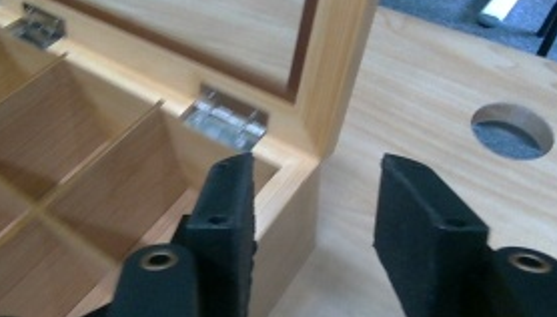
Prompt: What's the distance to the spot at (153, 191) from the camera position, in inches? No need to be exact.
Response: 9 in.

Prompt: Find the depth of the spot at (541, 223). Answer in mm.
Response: 236 mm.

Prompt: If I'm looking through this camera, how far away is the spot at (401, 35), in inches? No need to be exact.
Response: 14 in.

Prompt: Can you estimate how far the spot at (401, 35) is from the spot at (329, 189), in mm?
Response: 162 mm.

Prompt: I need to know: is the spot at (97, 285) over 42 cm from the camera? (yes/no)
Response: No.

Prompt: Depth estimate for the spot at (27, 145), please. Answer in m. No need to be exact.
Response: 0.23 m.

